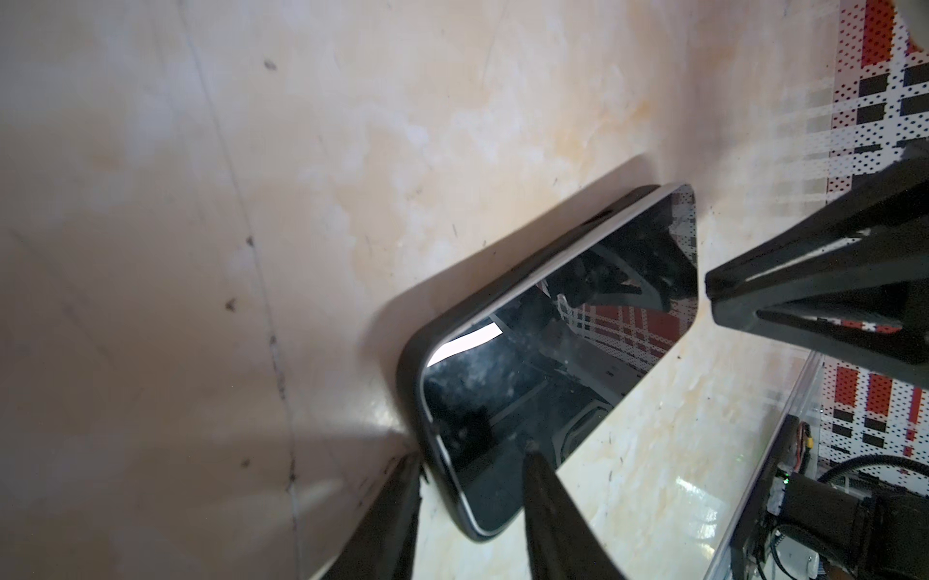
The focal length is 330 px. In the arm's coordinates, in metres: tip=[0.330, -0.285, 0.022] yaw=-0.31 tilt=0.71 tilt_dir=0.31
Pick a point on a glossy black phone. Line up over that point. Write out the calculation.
Glossy black phone: pixel (578, 352)
Spot straight below the gripper: (468, 474)
Gap right in the image ≈ 0.046 m
Gap up in the image ≈ 0.026 m
Image right, in the arm's axes = (cos(yaw), sin(yaw)) = (cos(-0.31), sin(-0.31)) = (0.952, -0.305)
Image up, in the arm's axes = (-sin(yaw), cos(yaw)) = (0.305, 0.952)
Move = gap right × image right + gap up × image up = 0.046 × (0.952, -0.305) + 0.026 × (0.305, 0.952) = (0.052, 0.011) m
New position = tip + move = (0.330, -0.285) + (0.052, 0.011) = (0.382, -0.274) m
Length of the move = √(0.052² + 0.011²) = 0.053 m
Lined up before moving (within 0.02 m)? 0.053 ≥ 0.02, so no
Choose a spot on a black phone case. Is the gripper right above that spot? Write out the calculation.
Black phone case: pixel (408, 376)
Spot straight below the gripper: (468, 474)
Gap right in the image ≈ -0.015 m
Gap up in the image ≈ 0.029 m
Image right, in the arm's axes = (cos(yaw), sin(yaw)) = (cos(-0.31), sin(-0.31)) = (0.952, -0.305)
Image up, in the arm's axes = (-sin(yaw), cos(yaw)) = (0.305, 0.952)
Move = gap right × image right + gap up × image up = -0.015 × (0.952, -0.305) + 0.029 × (0.305, 0.952) = (-0.005, 0.032) m
New position = tip + move = (0.330, -0.285) + (-0.005, 0.032) = (0.325, -0.253) m
Length of the move = √((-0.005)² + 0.032²) = 0.032 m
Lined up (within 0.02 m)? 0.032 ≥ 0.02, so no
